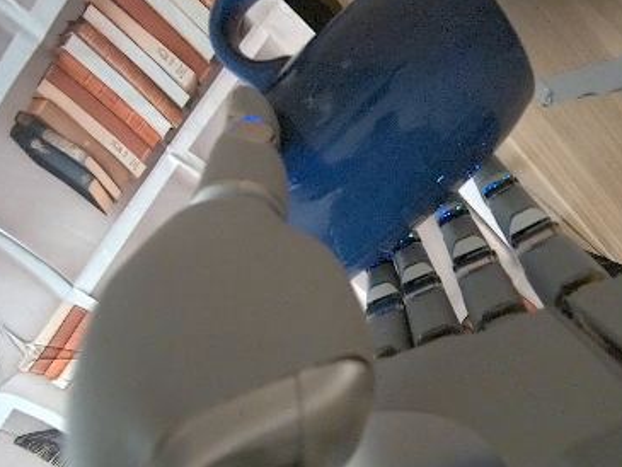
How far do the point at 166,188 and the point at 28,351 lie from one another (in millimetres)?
253

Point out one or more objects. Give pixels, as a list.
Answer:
- cup [382, 96]

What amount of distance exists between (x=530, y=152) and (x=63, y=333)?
0.551 m

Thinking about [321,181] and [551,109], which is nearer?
[321,181]

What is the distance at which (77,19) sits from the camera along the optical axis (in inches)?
17.15

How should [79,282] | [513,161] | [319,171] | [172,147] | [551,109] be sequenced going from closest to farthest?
[319,171], [551,109], [513,161], [172,147], [79,282]

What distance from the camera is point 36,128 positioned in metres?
0.460

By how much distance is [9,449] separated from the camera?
54.2cm

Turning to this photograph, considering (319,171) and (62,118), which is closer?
(319,171)

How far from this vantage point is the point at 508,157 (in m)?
0.370

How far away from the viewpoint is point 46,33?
43.9cm

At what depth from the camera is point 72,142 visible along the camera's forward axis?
1.514 feet

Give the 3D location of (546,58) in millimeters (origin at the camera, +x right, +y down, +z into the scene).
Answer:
(135, -92, 201)

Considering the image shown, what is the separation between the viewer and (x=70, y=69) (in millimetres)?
446

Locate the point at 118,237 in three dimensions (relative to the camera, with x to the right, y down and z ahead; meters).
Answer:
(-0.216, 0.005, 0.475)

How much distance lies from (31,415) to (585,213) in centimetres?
67.5

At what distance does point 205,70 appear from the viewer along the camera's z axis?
16.86 inches

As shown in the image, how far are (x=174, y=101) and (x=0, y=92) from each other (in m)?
0.175
